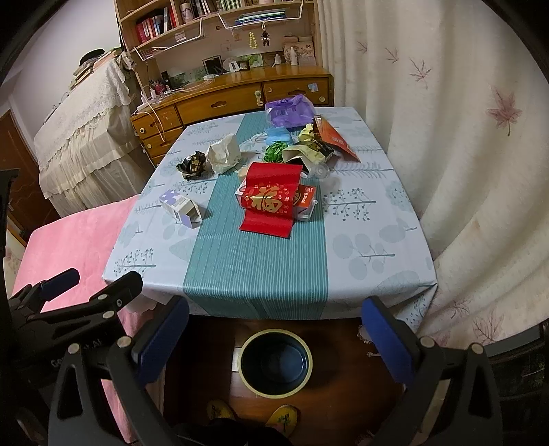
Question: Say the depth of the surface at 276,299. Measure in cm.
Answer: Approximately 30.0 centimetres.

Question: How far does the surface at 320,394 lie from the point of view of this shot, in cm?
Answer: About 66.5 centimetres.

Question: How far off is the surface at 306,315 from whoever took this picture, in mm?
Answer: Close to 360 millimetres.

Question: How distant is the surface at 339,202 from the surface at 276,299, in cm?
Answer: Roughly 20.9 centimetres in a straight line.

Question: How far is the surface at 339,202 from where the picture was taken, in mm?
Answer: Looks like 374 millimetres.

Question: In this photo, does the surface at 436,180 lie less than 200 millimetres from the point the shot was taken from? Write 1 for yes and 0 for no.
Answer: 0

